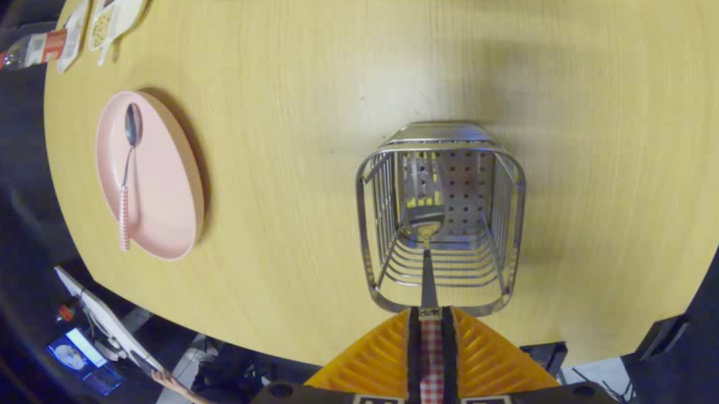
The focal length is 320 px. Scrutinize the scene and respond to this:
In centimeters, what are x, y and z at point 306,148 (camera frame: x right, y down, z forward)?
(-4.6, -5.0, 26.2)

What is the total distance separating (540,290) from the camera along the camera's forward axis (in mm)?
265

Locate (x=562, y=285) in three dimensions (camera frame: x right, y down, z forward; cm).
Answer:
(19.4, 10.3, 25.8)

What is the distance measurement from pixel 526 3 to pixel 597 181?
0.598 ft

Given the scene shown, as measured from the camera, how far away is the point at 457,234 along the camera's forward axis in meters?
0.245

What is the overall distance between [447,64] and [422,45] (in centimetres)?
2.5

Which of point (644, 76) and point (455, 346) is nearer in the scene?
point (455, 346)

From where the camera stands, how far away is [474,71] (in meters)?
0.203

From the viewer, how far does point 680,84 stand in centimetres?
14.8

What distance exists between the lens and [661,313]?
0.796ft

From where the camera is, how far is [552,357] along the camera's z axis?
0.275 m

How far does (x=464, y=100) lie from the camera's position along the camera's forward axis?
0.704 ft

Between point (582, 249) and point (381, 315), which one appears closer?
point (582, 249)

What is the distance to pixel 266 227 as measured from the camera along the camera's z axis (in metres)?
0.306

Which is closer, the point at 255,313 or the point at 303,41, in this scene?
the point at 303,41

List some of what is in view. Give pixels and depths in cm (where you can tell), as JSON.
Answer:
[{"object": "open silver wire cutlery holder", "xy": [439, 214]}, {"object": "pink plate", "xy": [167, 194], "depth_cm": 32.3}, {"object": "checked-handled metal spoon", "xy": [127, 175]}, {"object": "checked-handled fork", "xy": [431, 385]}]

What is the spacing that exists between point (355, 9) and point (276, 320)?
1.276ft

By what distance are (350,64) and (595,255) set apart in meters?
0.298
